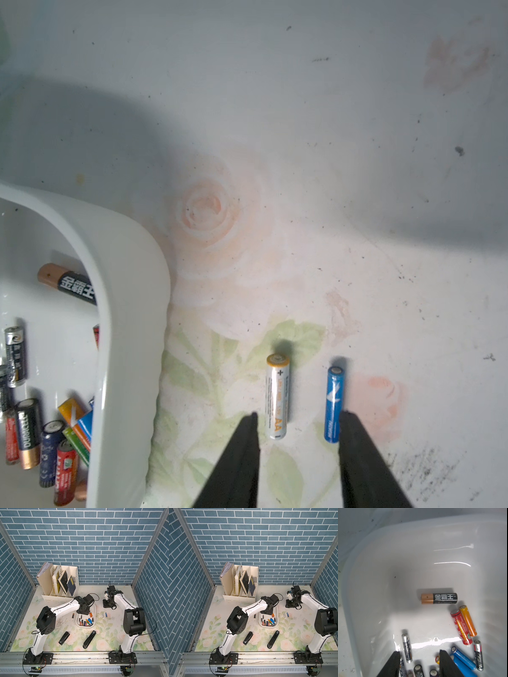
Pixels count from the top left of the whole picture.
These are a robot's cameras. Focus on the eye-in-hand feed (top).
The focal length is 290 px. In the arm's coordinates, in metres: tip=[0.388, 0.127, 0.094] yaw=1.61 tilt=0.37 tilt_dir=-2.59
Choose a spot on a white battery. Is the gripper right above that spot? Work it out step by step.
White battery: at (278, 396)
Spot straight below the gripper: (316, 328)
Offset right in the picture ≈ -0.021 m
Offset up in the picture ≈ -0.037 m
Picture right, in the arm's axes = (cos(yaw), sin(yaw)) = (cos(1.61), sin(1.61)) = (-0.039, 0.999)
Picture up, in the arm's axes = (-sin(yaw), cos(yaw)) = (-0.999, -0.039)
Move = offset right × picture right + offset up × picture up = -0.021 × (-0.039, 0.999) + (-0.037) × (-0.999, -0.039) = (0.038, -0.020) m
Target = tip + move = (0.388, 0.127) + (0.038, -0.020) = (0.426, 0.107) m
Distance to move = √(0.038² + (-0.020)²) = 0.043 m
Lined up (within 0.02 m)? 0.043 ≥ 0.02, so no
